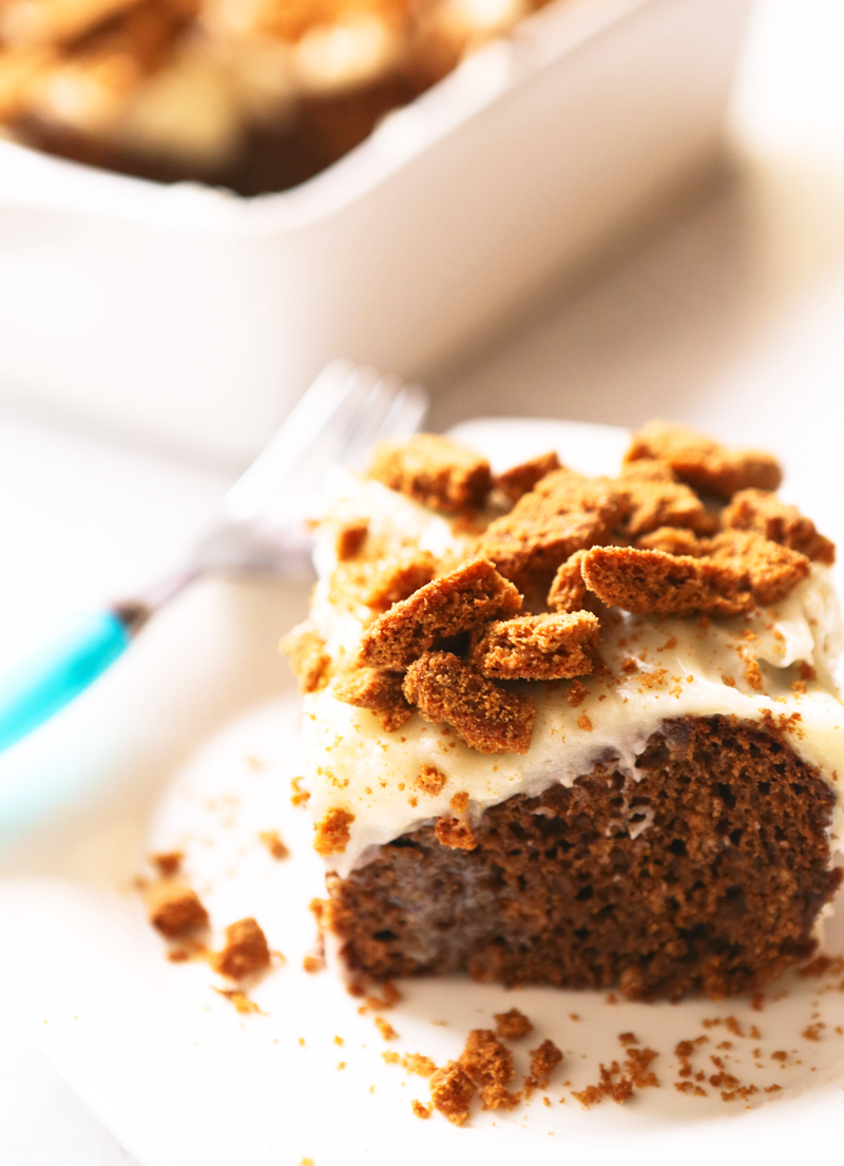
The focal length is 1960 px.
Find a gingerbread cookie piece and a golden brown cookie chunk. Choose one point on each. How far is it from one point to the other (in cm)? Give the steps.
Gingerbread cookie piece: at (439, 614), depth ≈ 24.1 cm
Golden brown cookie chunk: at (695, 576), depth ≈ 24.5 cm
Offset in the image plane ≈ 3.2 cm
Depth offset = 24.5 - 24.1 = 0.4 cm
Straight-line distance = sqrt(offset in the image plane^2 + depth offset^2) = sqrt(3.2^2 + 0.4^2) = 3.2 cm
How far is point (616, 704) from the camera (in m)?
0.240
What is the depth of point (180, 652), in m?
0.296
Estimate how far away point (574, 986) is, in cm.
26.2
